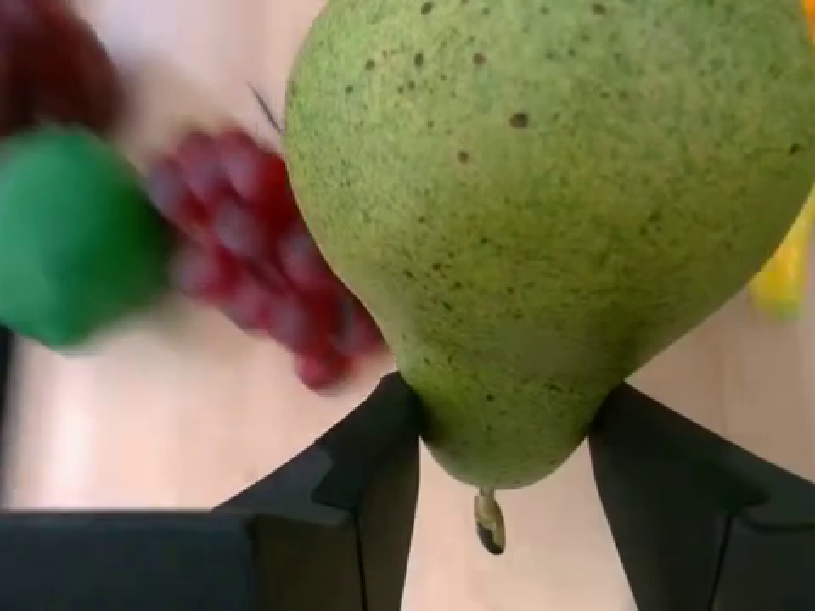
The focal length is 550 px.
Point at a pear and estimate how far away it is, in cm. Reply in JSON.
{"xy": [556, 150], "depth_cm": 5.7}
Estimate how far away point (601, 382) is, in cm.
8.2
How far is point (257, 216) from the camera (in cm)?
17.2
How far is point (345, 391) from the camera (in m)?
0.20
